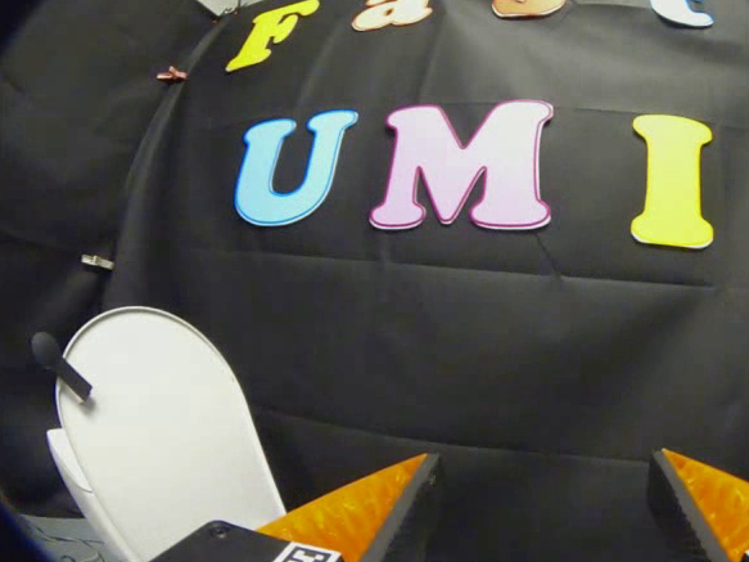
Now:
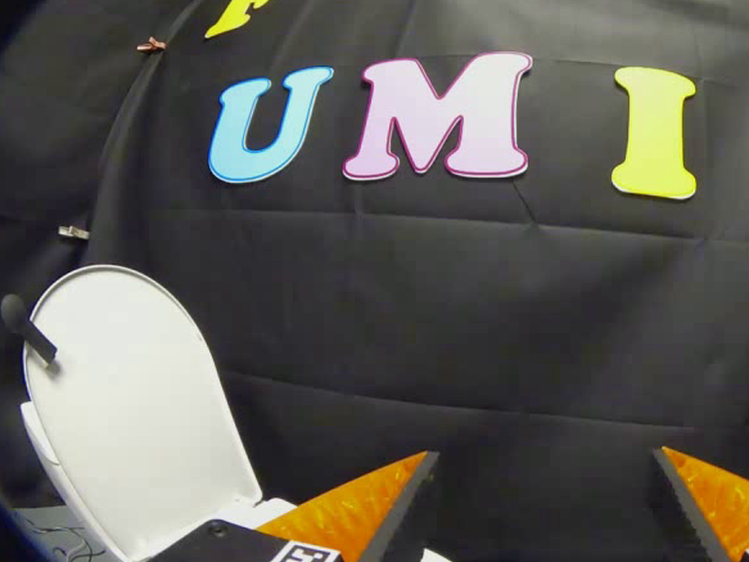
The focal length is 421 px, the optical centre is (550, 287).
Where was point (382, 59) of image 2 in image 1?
[404, 105]
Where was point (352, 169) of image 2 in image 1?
[379, 217]
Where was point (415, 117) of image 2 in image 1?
[440, 167]
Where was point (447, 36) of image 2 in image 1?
[468, 82]
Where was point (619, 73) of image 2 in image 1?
[637, 121]
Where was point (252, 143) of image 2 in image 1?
[278, 186]
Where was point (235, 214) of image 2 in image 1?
[263, 256]
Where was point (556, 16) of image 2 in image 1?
[575, 60]
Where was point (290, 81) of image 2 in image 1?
[315, 124]
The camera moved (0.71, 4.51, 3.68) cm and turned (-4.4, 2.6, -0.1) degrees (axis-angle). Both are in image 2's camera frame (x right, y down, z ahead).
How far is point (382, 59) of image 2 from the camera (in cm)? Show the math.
In image 1: (404, 105)
Lens distortion: too large to triangulate
Estimated depth ~ 83.3 cm
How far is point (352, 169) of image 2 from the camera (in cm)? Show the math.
In image 1: (379, 217)
Lens distortion: too large to triangulate
Estimated depth ~ 79.3 cm
